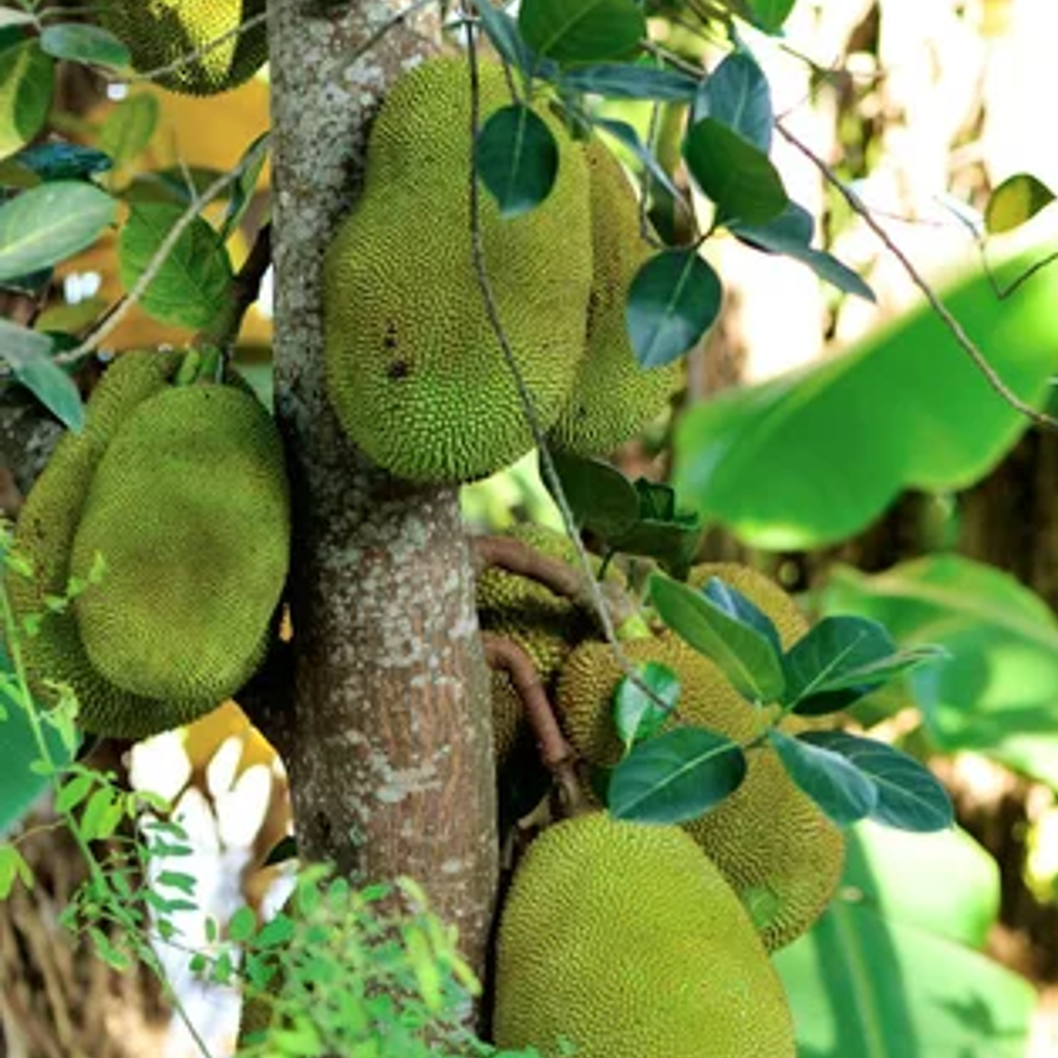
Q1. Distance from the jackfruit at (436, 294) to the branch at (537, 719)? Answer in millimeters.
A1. It comes to 442 mm.

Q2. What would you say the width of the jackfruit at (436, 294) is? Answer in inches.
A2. Around 7.6 in, I'd say.

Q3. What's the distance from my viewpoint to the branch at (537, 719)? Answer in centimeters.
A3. Somewhere near 294.0 cm.

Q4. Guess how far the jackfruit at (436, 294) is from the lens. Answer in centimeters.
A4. 267.1 cm.

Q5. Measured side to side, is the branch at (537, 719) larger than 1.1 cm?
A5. yes

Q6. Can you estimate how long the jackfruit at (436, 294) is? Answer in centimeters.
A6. I make the jackfruit at (436, 294) about 31.1 cm.

